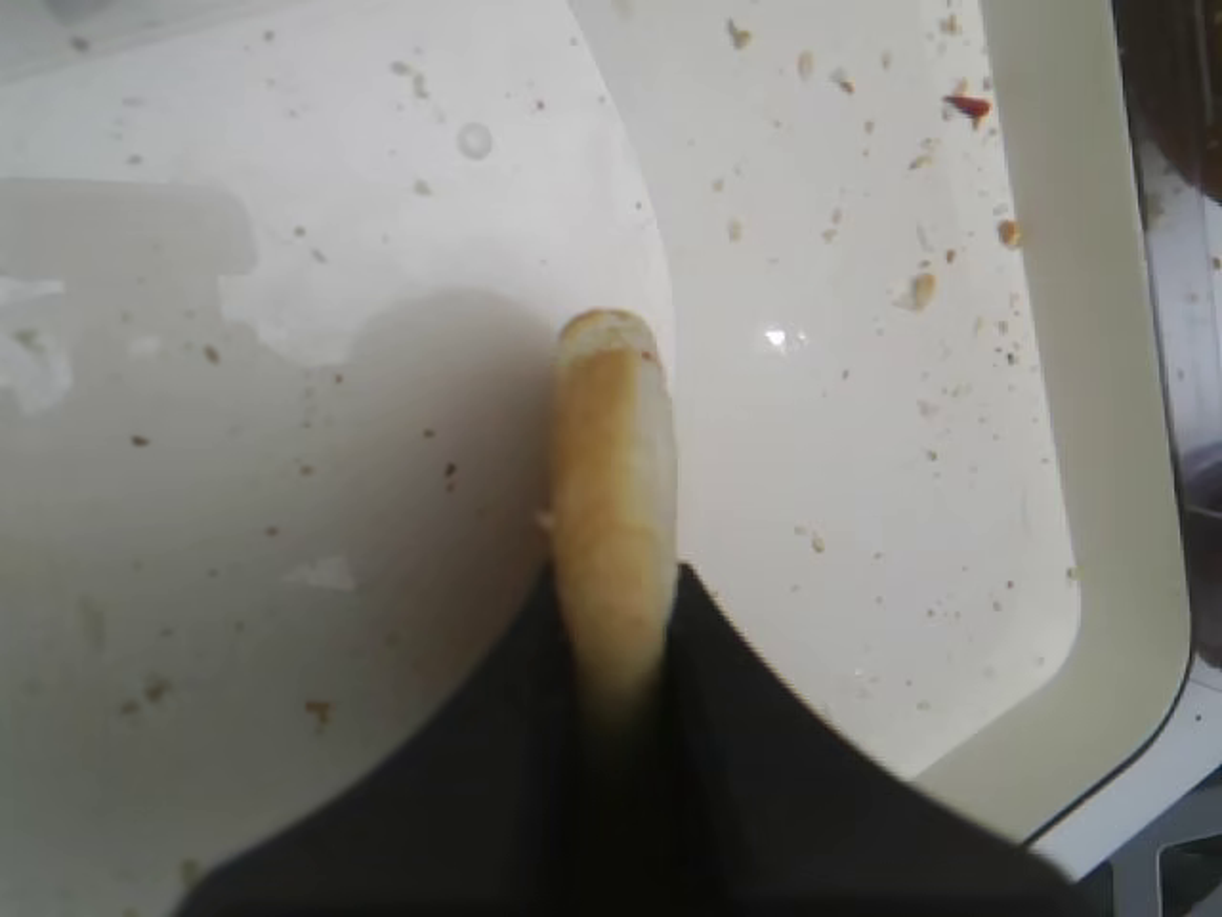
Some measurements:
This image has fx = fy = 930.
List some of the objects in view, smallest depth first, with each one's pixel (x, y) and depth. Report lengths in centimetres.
- white plastic tray: [285, 289], 14.8 cm
- bread crumb: [157, 686], 14.9 cm
- bread crumb: [921, 291], 20.2 cm
- bread crumb: [1009, 230], 21.0 cm

